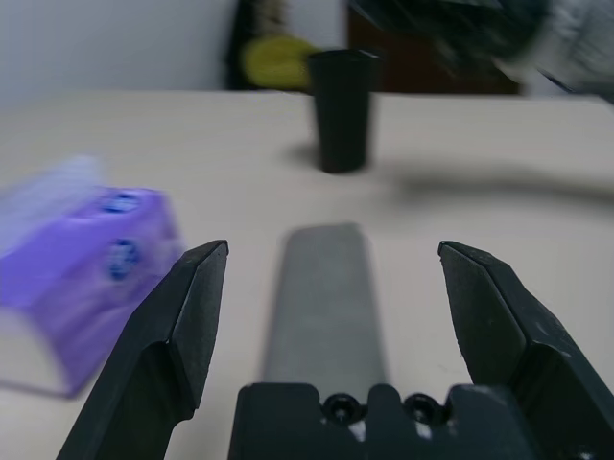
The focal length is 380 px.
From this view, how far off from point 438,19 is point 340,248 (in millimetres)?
163

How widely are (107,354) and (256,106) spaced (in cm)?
56.1

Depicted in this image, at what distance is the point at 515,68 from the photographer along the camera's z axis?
0.257 metres

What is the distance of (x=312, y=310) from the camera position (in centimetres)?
19.6

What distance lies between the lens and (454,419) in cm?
6.0

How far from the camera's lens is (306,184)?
15.26 inches

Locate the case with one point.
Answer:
(325, 298)

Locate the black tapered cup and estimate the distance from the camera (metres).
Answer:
(342, 109), 0.360 metres

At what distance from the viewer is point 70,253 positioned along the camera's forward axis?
194 millimetres

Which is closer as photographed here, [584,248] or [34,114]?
[584,248]

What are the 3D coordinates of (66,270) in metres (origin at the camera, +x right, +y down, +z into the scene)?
(-0.117, 0.019, 0.184)

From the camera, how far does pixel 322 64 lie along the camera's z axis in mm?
339

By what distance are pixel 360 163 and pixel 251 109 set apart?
341 millimetres

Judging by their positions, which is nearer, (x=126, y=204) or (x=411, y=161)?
(x=126, y=204)

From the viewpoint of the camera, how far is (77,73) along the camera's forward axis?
4.336 ft

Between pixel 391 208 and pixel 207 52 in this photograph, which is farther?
pixel 207 52

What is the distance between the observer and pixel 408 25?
0.254 m

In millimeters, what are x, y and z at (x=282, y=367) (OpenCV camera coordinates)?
(-10, 61, 168)

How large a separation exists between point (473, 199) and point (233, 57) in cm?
193.4
